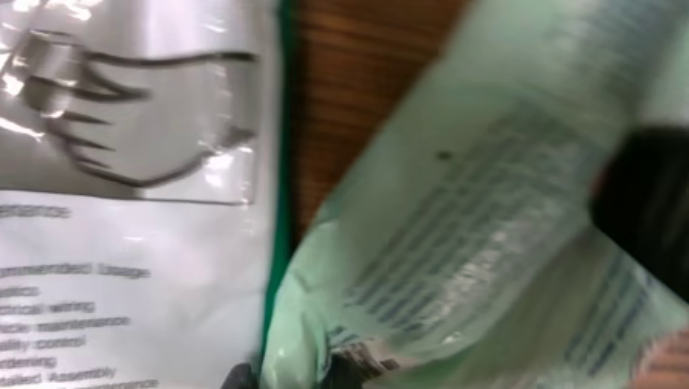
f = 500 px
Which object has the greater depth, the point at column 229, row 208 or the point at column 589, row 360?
the point at column 589, row 360
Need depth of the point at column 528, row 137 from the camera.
9.5 cm
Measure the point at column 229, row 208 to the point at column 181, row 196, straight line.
0.8 cm
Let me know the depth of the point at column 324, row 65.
9.2 cm
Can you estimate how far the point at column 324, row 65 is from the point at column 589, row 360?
7.9 cm
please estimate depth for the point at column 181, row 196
7.8 cm
